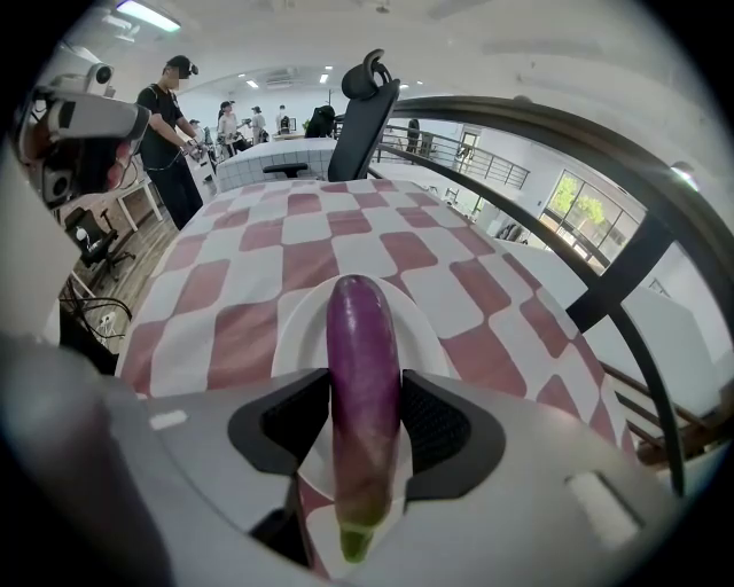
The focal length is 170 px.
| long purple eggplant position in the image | <362, 401> |
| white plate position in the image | <302, 334> |
